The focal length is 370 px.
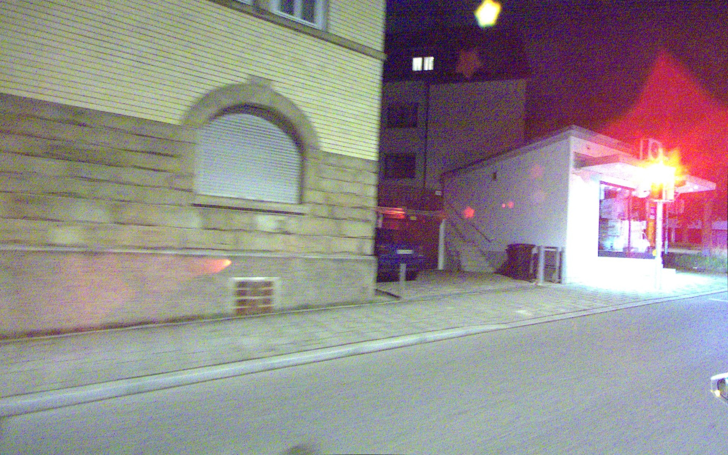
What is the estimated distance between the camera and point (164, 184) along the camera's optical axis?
5.41m

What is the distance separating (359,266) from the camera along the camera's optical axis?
705 cm

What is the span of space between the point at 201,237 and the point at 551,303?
6.46m

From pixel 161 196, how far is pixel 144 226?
47 cm

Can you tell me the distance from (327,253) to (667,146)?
55.6 feet

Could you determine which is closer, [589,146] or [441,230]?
[589,146]

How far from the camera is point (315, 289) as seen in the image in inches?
257

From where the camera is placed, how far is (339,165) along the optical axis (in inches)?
269

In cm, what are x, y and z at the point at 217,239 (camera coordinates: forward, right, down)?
(577, -230, 14)

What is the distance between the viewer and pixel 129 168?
517 cm

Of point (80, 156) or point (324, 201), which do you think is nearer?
point (80, 156)

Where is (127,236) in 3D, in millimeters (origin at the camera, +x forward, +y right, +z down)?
(5218, -3337, 88)

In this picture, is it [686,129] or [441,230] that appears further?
[686,129]

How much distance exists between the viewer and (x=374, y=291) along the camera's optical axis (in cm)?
796

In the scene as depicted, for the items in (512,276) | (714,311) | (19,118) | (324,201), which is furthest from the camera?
(512,276)

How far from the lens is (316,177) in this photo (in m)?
6.62

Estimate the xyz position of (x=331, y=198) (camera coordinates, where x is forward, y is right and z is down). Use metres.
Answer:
(6.78, -0.64, -0.56)

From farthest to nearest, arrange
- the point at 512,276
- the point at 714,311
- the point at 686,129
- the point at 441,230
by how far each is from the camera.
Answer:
the point at 686,129 → the point at 441,230 → the point at 512,276 → the point at 714,311

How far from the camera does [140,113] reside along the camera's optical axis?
5275 mm

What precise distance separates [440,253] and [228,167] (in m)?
11.0

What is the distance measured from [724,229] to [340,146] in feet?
215

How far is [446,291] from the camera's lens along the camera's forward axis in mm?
8123

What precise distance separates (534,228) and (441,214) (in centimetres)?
434
